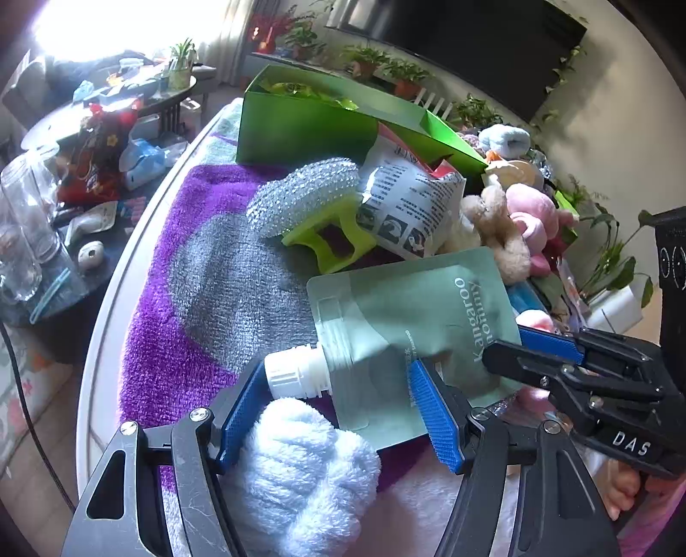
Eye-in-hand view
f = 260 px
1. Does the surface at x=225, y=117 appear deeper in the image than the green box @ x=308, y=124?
yep
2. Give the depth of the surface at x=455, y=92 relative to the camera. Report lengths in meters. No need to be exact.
The surface at x=455, y=92 sits about 1.17 meters away.
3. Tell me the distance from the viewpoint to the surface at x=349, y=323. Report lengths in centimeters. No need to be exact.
That's 12 centimeters.
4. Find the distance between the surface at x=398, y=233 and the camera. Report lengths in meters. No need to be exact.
The depth is 0.17 meters.
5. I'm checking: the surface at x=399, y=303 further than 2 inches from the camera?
yep
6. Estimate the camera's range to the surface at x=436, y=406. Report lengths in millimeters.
About 83 millimeters from the camera.
